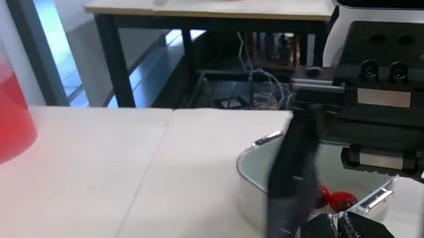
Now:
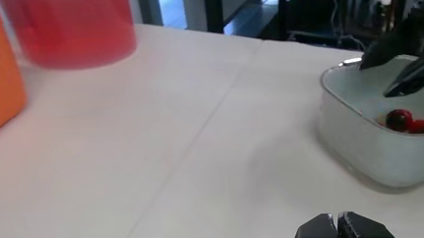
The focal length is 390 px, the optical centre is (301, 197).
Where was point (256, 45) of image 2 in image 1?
[167, 117]
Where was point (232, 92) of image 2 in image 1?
[149, 176]
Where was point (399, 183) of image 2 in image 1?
out of view
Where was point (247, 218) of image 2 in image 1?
out of view
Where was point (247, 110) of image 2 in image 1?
[167, 195]
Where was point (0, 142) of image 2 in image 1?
out of view
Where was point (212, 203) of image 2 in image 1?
out of view
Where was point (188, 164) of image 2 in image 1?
out of view
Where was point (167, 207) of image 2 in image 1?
out of view
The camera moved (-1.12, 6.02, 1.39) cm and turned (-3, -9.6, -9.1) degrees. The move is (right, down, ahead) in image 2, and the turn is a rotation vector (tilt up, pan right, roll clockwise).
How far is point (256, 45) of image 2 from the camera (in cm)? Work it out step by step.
Same point in image 1: (167, 117)
Lens distortion: small
Corrected for the turn = (167, 117) rotated by (3, 9.6, 9.1) degrees = (251, 84)
Parallax in y = 84 - 45 = 39 px
Pixels from centre = 84 - 197 = -113 px
Depth = (focal length × move down - pixels from centre × move ahead) / parallax = (390 × 6.02 - (-113) × 1.39) / 39 = (2347.8 - (-157.07)) / 39 = 2504.87 / 39 = 64.2 cm
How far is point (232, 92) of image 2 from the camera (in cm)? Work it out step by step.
Same point in image 1: (149, 176)
Lens distortion: small
Corrected for the turn = (149, 176) rotated by (3, 9.6, 9.1) degrees = (226, 139)
Parallax in y = 139 - 92 = 47 px
Pixels from centre = 139 - 197 = -58 px
Depth = (focal length × move down - pixels from centre × move ahead) / parallax = (390 × 6.02 - (-58) × 1.39) / 47 = (2347.8 - (-80.62)) / 47 = 2428.42 / 47 = 51.7 cm
